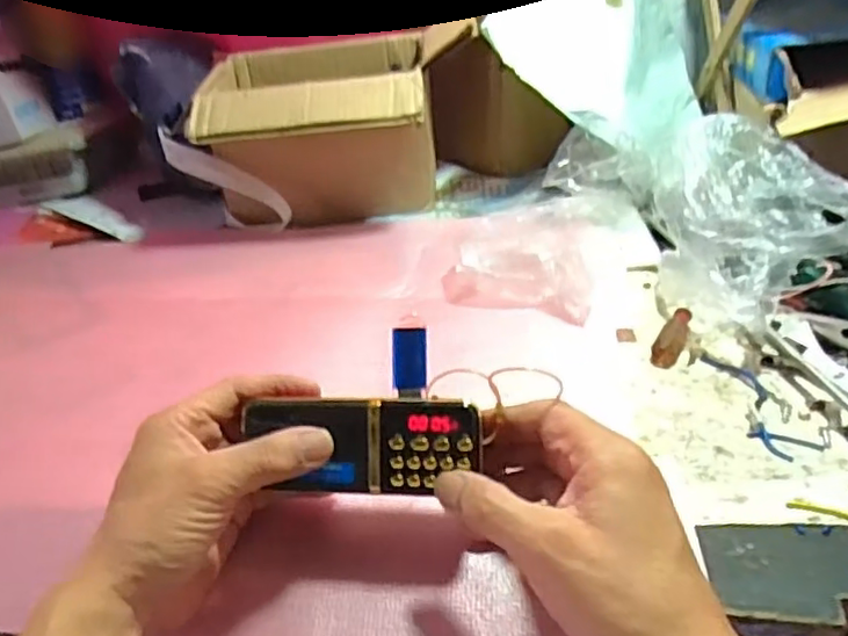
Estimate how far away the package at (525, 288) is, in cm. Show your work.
Edges: (443, 275), (590, 301)
True size ≈ 11.3 cm
Size in pixels = √((590 - 443)² + (301 - 275)²) = 149 px
Focal length ≈ 710 px
Distance = focal length · true size / size in pixels = 710 · 11.3 / 149 = 53.8 cm
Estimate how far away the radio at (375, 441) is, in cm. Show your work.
Edges: (240, 439), (482, 439)
True size ≈ 12.0 cm
Size in pixels = 482 - 240 = 242 px
Distance = focal length · true size / size in pixels = 710 · 12.0 / 242 = 35.2 cm
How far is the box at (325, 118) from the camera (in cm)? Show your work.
Edges: (184, 129), (432, 129)
True size ≈ 24.6 cm
Size in pixels = 432 - 184 = 248 px
Distance = focal length · true size / size in pixels = 710 · 24.6 / 248 = 70.4 cm
